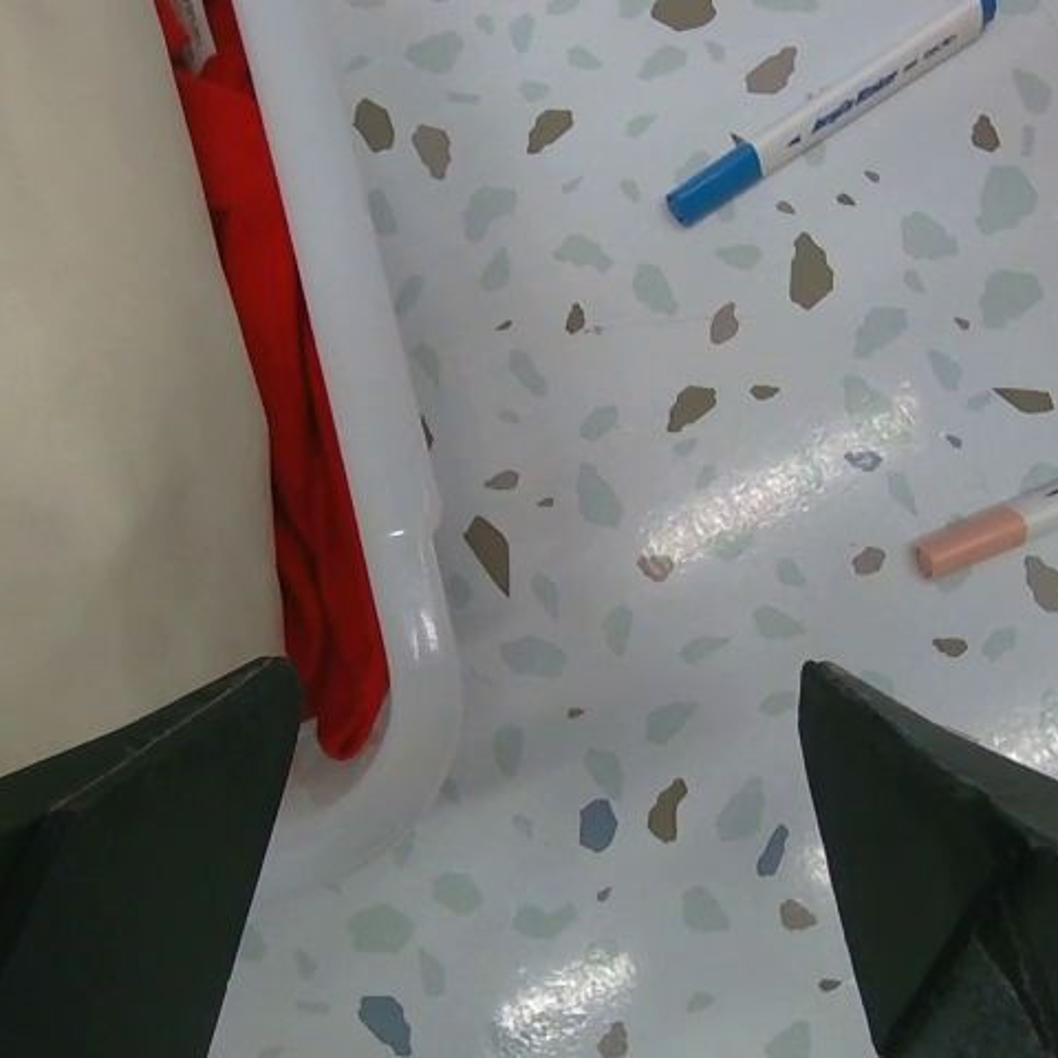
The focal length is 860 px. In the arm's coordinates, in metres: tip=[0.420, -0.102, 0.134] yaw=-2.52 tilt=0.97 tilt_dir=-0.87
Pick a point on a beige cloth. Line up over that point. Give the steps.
Beige cloth: at (78, 563)
Going straight down, the gripper lands at: (604, 663)
Error right in the picture ≈ -0.084 m
Error up in the picture ≈ 0.020 m
Picture right, in the arm's axes = (cos(yaw), sin(yaw)) = (cos(-2.52), sin(-2.52)) = (-0.813, -0.582)
Picture up, in the arm's axes = (-sin(yaw), cos(yaw)) = (0.582, -0.813)
Move = error right × picture right + error up × picture up = -0.084 × (-0.813, -0.582) + 0.020 × (0.582, -0.813) = (0.080, 0.033) m
New position = tip + move = (0.420, -0.102) + (0.080, 0.033) = (0.500, -0.069) m
Distance to move = √(0.080² + 0.033²) = 0.087 m
Lined up already (within 0.02 m)? 0.087 ≥ 0.02, so no
